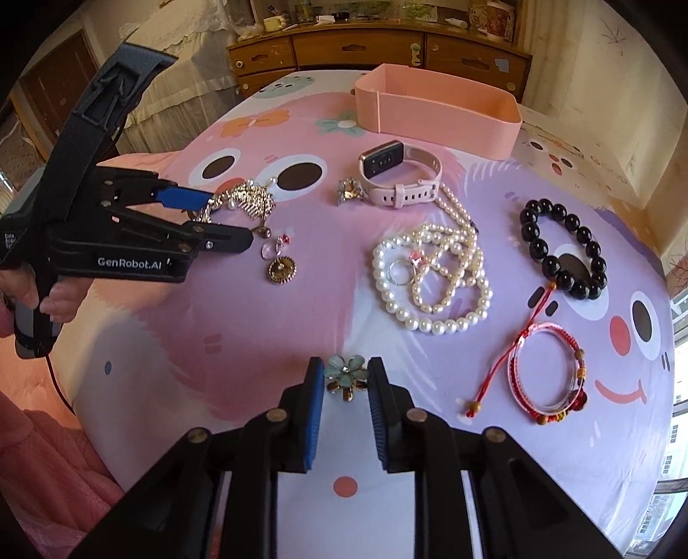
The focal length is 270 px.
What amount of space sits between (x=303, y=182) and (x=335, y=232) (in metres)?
0.067

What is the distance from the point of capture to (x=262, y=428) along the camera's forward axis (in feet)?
0.222

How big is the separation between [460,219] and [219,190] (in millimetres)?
219

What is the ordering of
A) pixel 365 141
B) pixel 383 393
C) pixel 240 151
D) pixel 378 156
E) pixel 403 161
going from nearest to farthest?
pixel 383 393 → pixel 378 156 → pixel 403 161 → pixel 365 141 → pixel 240 151

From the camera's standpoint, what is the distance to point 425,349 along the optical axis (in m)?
0.138

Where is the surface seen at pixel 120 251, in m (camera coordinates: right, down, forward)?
(-0.103, -0.021, 0.087)

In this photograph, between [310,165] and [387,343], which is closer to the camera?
[387,343]

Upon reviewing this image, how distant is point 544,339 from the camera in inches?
5.09

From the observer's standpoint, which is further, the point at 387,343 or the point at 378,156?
the point at 378,156

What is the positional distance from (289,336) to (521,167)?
26.8 centimetres

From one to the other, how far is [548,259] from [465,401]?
113mm

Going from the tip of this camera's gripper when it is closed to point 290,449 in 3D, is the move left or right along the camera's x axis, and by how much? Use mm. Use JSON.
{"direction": "left", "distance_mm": 17}

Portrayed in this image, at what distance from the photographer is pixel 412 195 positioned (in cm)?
17.3

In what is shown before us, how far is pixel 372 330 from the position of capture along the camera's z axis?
0.481 feet

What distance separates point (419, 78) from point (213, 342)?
14.86 inches

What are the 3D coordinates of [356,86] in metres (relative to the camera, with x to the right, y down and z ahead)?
(0.012, -0.212, 0.203)

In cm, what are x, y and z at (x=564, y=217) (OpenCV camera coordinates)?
(18.7, -6.7, 15.8)

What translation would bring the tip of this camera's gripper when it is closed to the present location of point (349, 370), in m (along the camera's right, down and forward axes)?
(0.001, 0.002, 0.003)

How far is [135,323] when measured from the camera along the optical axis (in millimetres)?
168

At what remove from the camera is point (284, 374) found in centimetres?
14.1

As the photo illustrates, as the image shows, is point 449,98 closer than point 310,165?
No

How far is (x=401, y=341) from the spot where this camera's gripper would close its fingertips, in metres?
0.035

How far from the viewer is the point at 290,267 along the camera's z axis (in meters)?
0.170

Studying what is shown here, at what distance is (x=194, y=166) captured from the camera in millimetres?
257

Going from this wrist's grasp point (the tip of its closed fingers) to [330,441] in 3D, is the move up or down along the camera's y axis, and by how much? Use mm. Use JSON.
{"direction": "down", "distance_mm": 39}

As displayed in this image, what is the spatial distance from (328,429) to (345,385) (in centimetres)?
2.6

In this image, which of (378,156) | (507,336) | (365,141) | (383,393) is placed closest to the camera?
(383,393)
